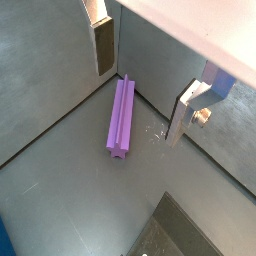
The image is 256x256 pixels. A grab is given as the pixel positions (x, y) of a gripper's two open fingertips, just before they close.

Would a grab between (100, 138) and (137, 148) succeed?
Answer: No

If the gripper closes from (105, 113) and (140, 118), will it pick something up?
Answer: Yes

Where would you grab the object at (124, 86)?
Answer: [[108, 115], [136, 119]]

